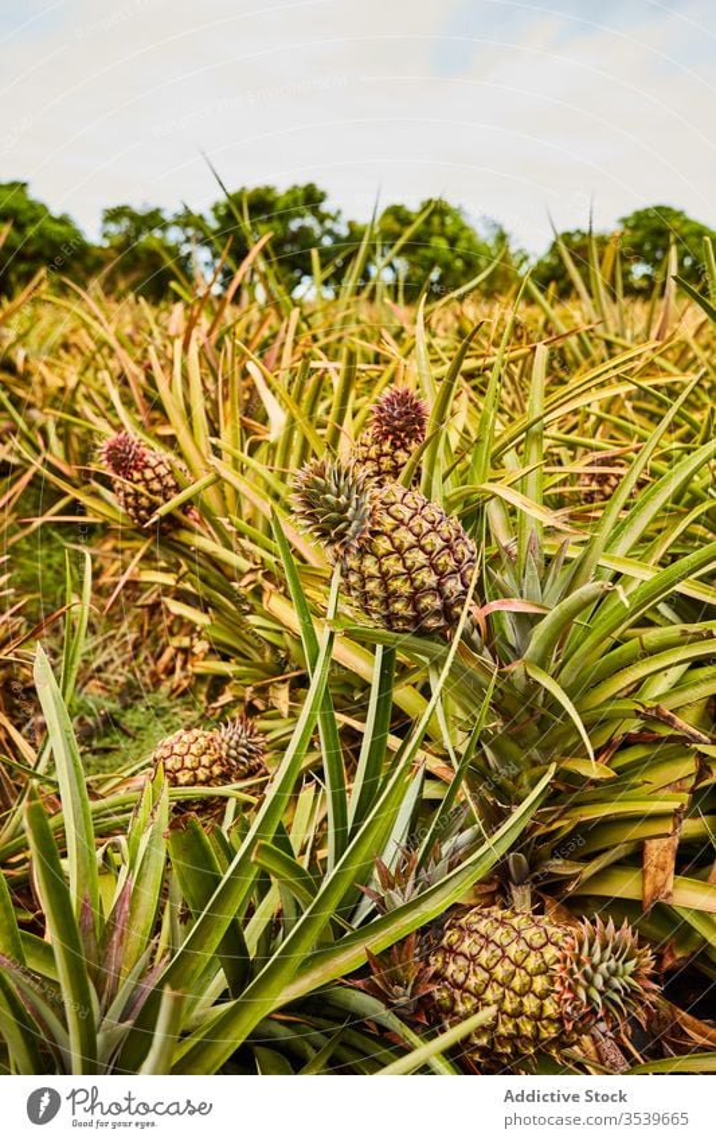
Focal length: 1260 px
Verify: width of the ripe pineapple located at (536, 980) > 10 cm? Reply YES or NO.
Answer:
YES
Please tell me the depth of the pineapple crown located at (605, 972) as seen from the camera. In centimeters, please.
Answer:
128.0 cm
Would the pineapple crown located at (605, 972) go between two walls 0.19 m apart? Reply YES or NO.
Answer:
YES
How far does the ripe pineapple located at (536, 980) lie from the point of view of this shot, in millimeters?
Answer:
1248 mm
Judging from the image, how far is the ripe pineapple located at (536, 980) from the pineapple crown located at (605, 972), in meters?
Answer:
0.081 m
